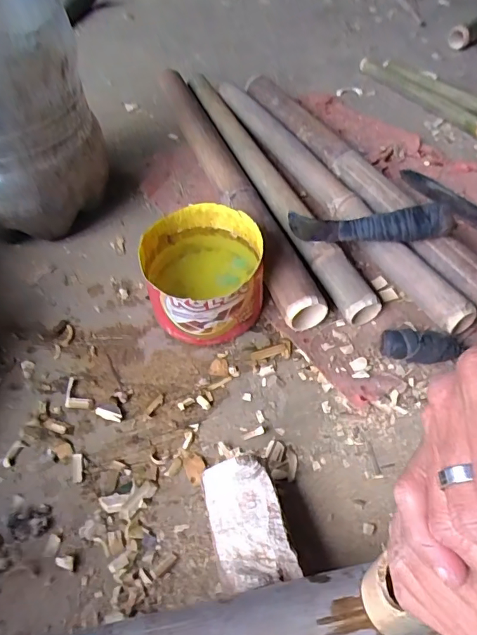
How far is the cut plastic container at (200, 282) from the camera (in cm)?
59.9
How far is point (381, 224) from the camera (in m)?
0.61
